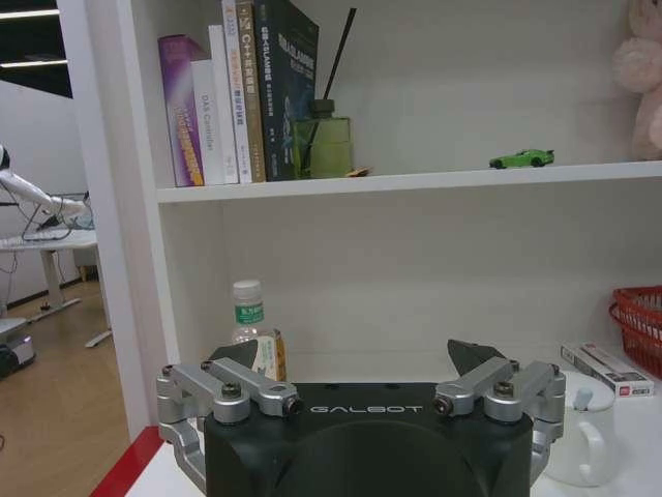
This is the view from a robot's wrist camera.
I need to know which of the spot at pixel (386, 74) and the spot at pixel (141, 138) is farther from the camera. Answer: the spot at pixel (386, 74)
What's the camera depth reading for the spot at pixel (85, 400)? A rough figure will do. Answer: 216 centimetres
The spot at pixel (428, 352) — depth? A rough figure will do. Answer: 79 centimetres
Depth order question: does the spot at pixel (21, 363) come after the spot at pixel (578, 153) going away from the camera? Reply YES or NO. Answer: YES
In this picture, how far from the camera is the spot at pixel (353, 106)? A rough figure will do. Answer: 72 centimetres
